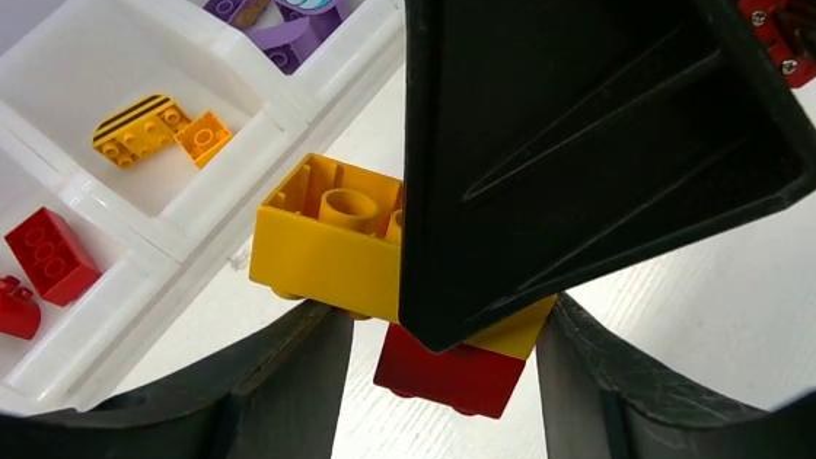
[request] If this image were rotated 180 degrees, on which side of the small red lego seen at 21,316 would the yellow lego seen at 206,136 be, left or right?
A. right B. left
[reply] B
[request] To have a horizontal scan of the image reach the small red lego seen at 21,316 before the yellow lego seen at 206,136, should it begin at the left or right edge?
A. right B. left
[reply] B
